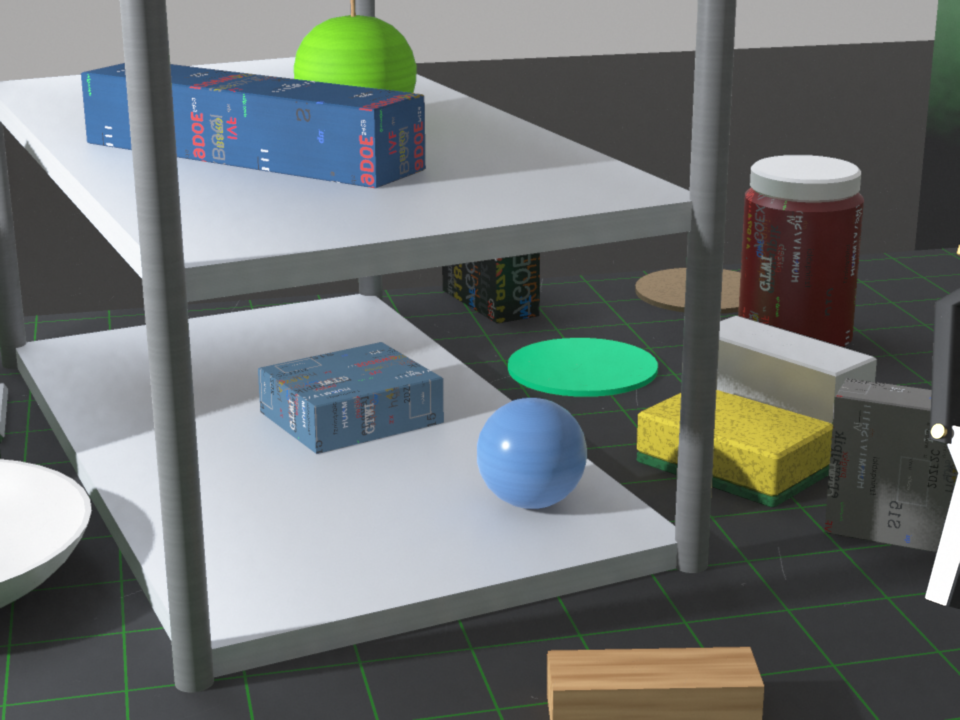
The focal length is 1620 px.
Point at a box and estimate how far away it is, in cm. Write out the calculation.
Location: (350, 396)
Edge pixels: (265, 415), (442, 378)
Size in the image = sqrt((442 - 265)**2 + (415 - 378)**2) = 181 px
Real size ~ 10.7 cm
Depth = focal length * real size / size in the image = 1620 * 10.7 / 181 = 95.8 cm
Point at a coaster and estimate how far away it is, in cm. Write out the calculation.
Location: (582, 367)
Edge pixels: (508, 367), (657, 367)
Size in the image = 657 - 508 = 149 px
Real size ~ 9.7 cm
Depth = focal length * real size / size in the image = 1620 * 9.7 / 149 = 105.5 cm
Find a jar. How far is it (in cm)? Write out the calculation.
Location: (802, 246)
Edge pixels: (742, 244), (859, 254)
Size in the image = sqrt((859 - 742)**2 + (254 - 244)**2) = 117 px
Real size ~ 7.6 cm
Depth = focal length * real size / size in the image = 1620 * 7.6 / 117 = 105.2 cm
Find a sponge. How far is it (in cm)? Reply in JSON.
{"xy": [745, 447], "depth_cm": 87.0}
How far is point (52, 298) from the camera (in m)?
3.13
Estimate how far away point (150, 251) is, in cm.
63.1
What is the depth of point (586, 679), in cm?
66.8
